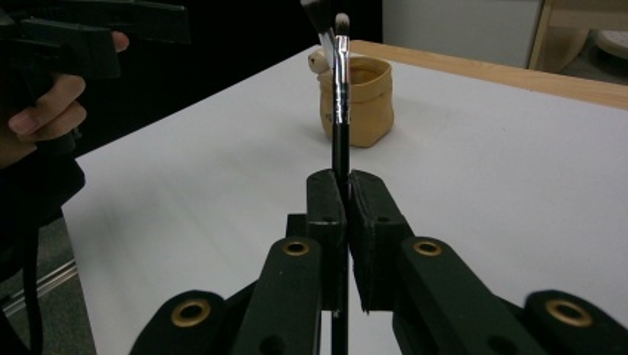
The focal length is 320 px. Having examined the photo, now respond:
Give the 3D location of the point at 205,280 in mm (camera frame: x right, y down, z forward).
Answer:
(-89, 85, 265)

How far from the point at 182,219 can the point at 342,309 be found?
0.908 feet

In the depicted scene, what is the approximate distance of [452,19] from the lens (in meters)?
1.398

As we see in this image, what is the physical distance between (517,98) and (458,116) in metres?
0.076

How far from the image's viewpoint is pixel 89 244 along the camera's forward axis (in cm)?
32.4

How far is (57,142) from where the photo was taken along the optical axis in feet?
0.736

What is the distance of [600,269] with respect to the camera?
211 millimetres

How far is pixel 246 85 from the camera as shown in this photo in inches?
22.40

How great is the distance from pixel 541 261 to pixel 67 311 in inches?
53.95

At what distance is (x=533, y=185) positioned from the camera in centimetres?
27.5

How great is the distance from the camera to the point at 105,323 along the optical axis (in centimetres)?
25.1

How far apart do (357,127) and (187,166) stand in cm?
21.5

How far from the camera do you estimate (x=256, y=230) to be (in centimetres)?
29.7

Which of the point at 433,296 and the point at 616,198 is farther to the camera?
the point at 616,198

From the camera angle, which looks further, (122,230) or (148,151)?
(148,151)

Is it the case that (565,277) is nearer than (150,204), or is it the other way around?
(565,277)

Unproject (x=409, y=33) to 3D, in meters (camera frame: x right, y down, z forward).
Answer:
(0.470, -0.704, 1.564)

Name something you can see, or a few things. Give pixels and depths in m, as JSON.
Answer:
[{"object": "cup", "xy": [363, 96], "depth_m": 0.320}, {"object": "brush", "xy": [338, 111], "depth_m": 0.089}]
